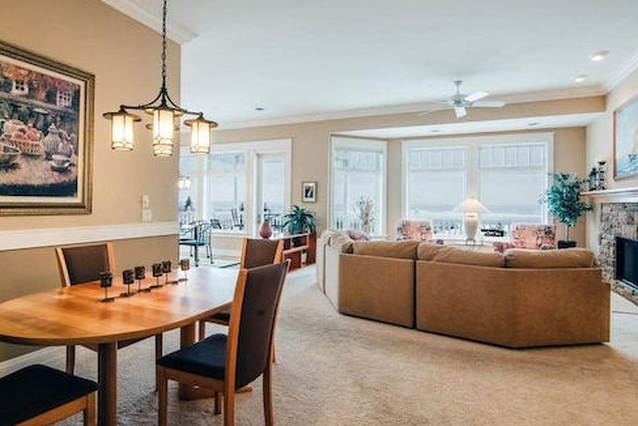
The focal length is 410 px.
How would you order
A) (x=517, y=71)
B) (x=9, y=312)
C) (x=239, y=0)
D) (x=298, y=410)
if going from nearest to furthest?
1. (x=9, y=312)
2. (x=298, y=410)
3. (x=239, y=0)
4. (x=517, y=71)

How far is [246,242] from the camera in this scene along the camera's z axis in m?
3.26

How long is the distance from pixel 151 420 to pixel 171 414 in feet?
0.38

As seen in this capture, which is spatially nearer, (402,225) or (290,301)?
(290,301)

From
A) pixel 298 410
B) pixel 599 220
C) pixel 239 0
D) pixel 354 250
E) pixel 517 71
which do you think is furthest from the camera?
pixel 599 220

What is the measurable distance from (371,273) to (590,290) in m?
1.81

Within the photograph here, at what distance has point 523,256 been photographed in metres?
3.51

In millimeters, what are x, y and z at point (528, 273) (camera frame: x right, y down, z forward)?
(1713, 495, 3451)

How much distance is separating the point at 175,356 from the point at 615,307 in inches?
197

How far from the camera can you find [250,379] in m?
1.93

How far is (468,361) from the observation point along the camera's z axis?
3188 mm

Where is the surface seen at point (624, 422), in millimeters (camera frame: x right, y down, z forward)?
(1671, 1150, 2368)

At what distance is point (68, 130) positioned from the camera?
2875 mm

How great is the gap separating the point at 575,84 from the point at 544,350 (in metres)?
4.29

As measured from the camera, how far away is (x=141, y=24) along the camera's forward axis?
3.48 metres

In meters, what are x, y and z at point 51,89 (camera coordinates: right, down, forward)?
(-1.89, -0.87, 2.74)

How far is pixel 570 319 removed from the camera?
3514 millimetres

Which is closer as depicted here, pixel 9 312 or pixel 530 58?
pixel 9 312

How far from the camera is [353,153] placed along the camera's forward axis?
26.7 feet

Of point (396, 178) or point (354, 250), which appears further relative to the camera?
point (396, 178)

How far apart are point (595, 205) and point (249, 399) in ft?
21.0

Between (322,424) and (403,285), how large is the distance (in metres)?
1.91

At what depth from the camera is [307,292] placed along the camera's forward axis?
528cm
